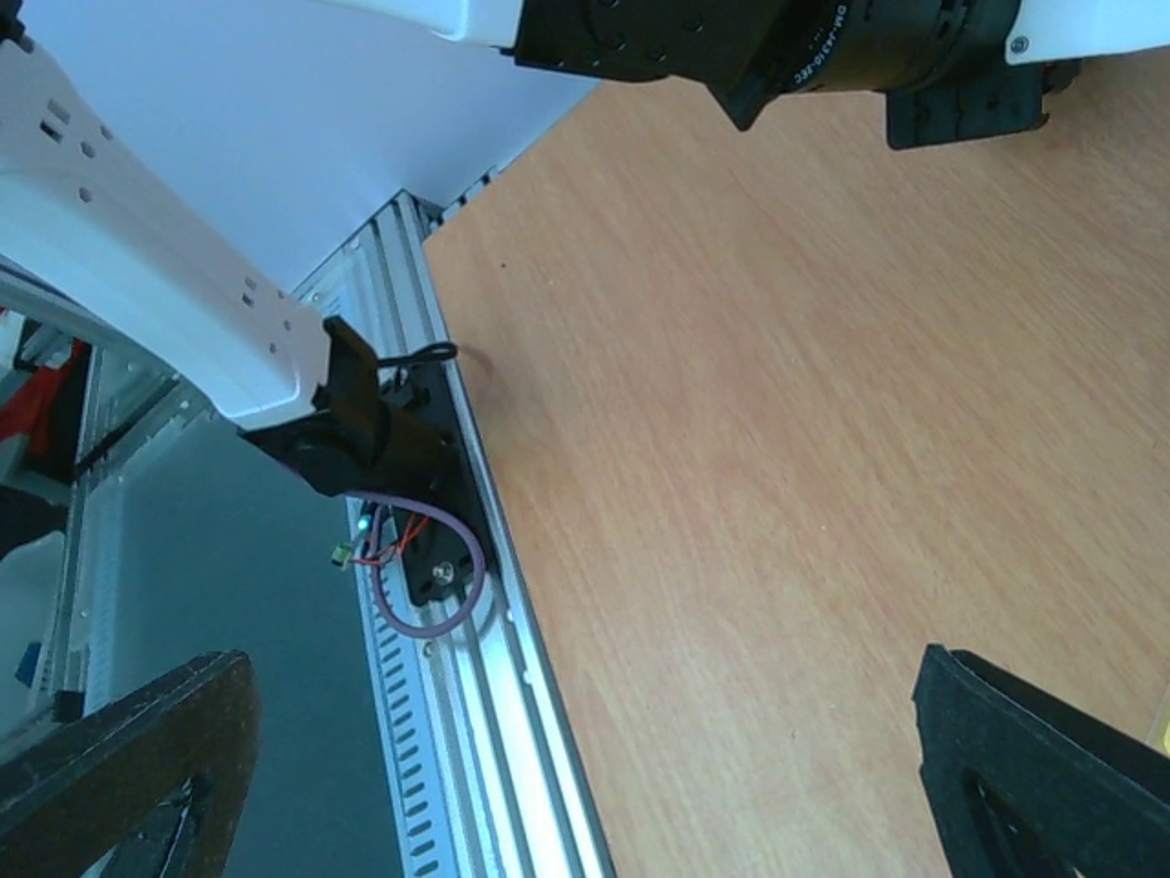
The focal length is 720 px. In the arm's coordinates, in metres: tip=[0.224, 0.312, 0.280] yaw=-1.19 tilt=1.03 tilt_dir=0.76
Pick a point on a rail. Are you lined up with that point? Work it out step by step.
Rail: pixel (521, 732)
Where the gripper would land if lowered straight down: (924, 764)
Gap right in the image ≈ -0.213 m
Gap up in the image ≈ 0.020 m
Image right, in the arm's axes = (cos(yaw), sin(yaw)) = (cos(-1.19), sin(-1.19)) = (0.372, -0.928)
Image up, in the arm's axes = (-sin(yaw), cos(yaw)) = (0.928, 0.372)
Move = gap right × image right + gap up × image up = -0.213 × (0.372, -0.928) + 0.020 × (0.928, 0.372) = (-0.061, 0.205) m
Target = tip + move = (0.224, 0.312) + (-0.061, 0.205) = (0.163, 0.517) m
Distance to move = √((-0.061)² + 0.205²) = 0.214 m
Lined up (within 0.02 m)? 0.214 ≥ 0.02, so no
